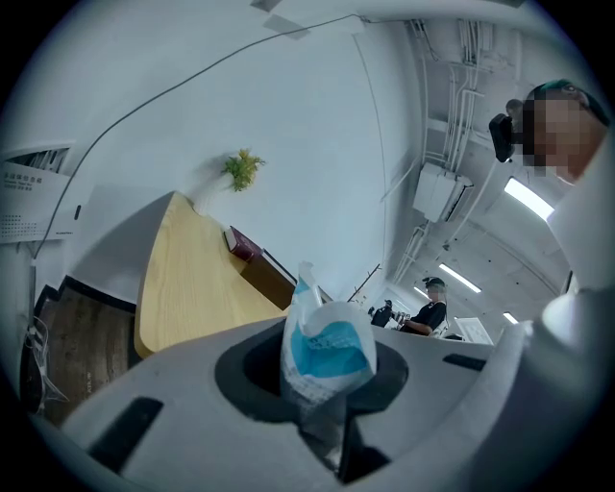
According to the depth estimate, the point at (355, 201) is 129.2 centimetres from the camera.
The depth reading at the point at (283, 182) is 75.0 centimetres.
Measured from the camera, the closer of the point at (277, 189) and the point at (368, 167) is the point at (277, 189).
